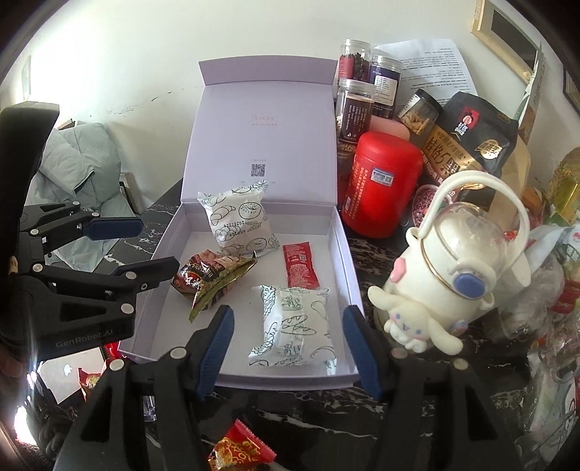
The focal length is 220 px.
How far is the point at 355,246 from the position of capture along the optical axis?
1.094ft

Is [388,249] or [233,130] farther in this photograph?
[388,249]

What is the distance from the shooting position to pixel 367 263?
31.0 cm

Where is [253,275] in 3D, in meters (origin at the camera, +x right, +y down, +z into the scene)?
(-0.044, 0.031, 0.281)

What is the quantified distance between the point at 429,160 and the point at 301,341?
0.33 m

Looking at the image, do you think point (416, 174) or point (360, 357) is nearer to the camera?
point (360, 357)

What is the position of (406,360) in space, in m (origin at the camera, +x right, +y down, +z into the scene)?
(0.044, 0.041, 0.067)

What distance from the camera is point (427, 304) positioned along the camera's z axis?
0.15 meters

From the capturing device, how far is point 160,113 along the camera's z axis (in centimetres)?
49.7

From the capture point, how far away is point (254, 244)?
280 mm

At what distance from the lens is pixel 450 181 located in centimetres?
12.5

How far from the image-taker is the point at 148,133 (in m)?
0.55

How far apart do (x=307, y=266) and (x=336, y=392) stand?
0.16 metres

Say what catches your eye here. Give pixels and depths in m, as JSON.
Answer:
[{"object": "box", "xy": [346, 246], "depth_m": 0.250}, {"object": "red canister", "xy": [382, 185], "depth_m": 0.274}, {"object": "small red sachet", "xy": [300, 266], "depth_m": 0.288}, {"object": "white bread packet", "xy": [295, 328], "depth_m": 0.180}, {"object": "cream kettle-shaped bottle", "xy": [460, 261], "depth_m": 0.118}, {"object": "raised lid", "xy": [264, 123], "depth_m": 0.296}]

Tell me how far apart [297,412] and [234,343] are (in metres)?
0.10

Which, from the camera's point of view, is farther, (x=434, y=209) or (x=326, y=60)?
(x=326, y=60)

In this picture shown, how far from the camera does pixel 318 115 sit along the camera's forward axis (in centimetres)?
29.9

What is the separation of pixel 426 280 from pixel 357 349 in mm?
105
